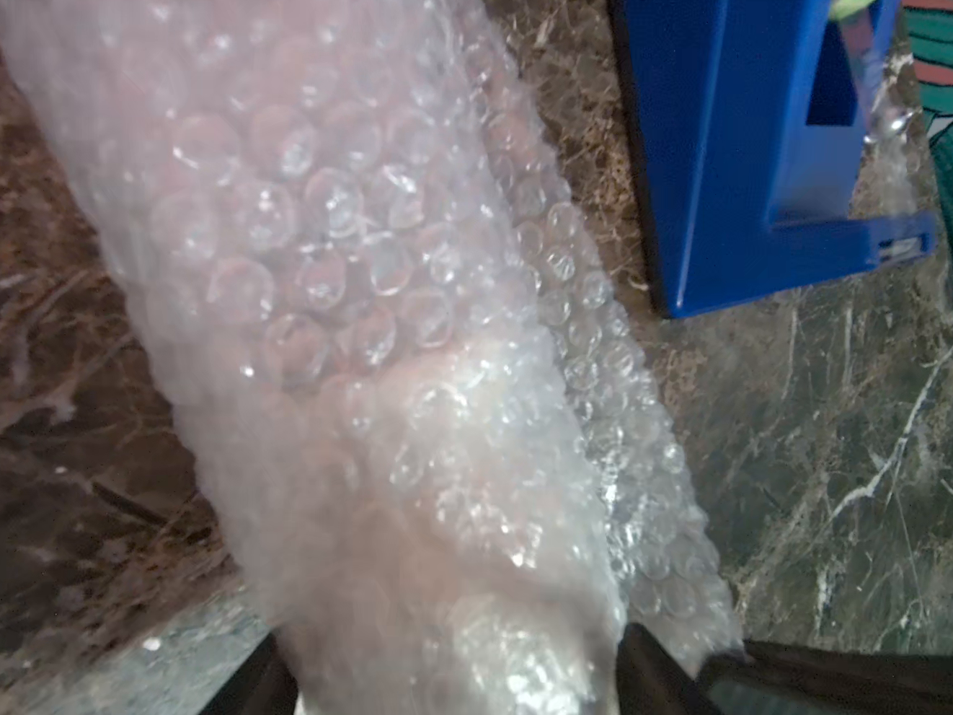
is the gripper right of the bubble wrap at (287,112)
Answer:
Yes.
wrist view, how much up or down to line the jaws with the bubble wrap at (287,112)? (in cm) A rough figure will do. Reply in plain English.
Answer:
About 9 cm up.
How far forward is the bubble wrap at (287,112), measured from the fingertips along where the gripper points? (in cm) A rough figure will do. Reply in plain English.
Answer:
It's 2 cm.
